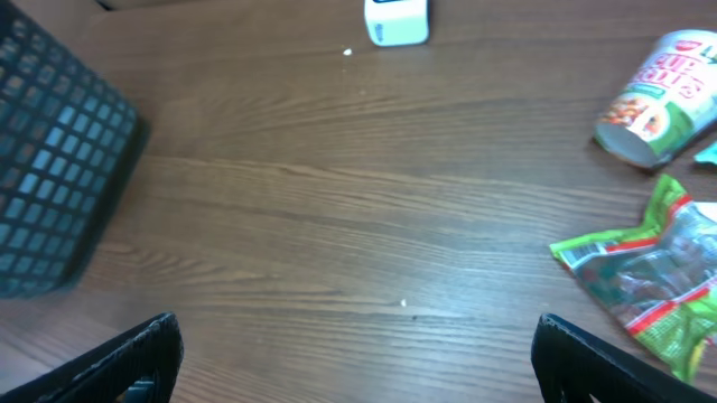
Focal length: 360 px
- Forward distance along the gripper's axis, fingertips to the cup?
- Roughly 0.270 m.
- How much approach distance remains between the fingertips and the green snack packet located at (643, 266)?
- Roughly 0.203 m.
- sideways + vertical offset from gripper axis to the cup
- 0.284 m to the right and 0.006 m up.
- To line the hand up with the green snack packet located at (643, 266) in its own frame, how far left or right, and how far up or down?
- 0.262 m to the right and 0.121 m down.
